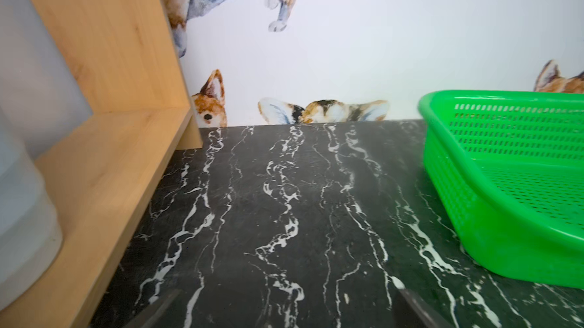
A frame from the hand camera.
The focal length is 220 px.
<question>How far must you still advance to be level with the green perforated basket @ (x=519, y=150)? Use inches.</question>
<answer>10.1 in ahead.</answer>
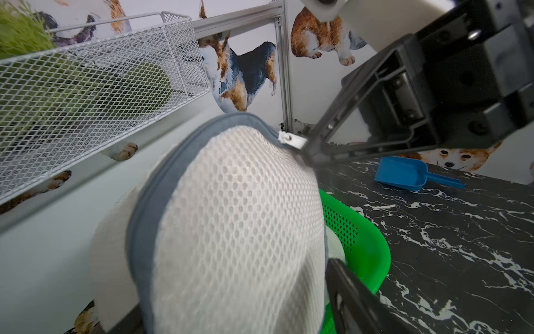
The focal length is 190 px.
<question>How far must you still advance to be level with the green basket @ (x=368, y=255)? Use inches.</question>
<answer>6.7 in ahead.</answer>
